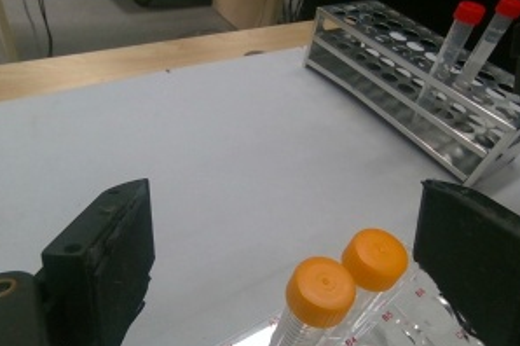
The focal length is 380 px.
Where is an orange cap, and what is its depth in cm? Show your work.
Location: (321, 287)
Edge pixels: (305, 322), (336, 261)
Size in the image = √((336 − 305)² + (322 − 261)²) = 68 px
Actual size ≈ 2.2 cm
Depth = focal length × actual size ÷ size in the image = 380 × 2.2 ÷ 68 = 12.3 cm
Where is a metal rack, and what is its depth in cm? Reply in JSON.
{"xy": [473, 126], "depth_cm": 34.0}
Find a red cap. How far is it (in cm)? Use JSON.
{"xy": [470, 11], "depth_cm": 30.6}
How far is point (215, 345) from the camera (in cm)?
22.3
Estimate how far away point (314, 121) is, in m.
0.399
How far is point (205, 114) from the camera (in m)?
0.377
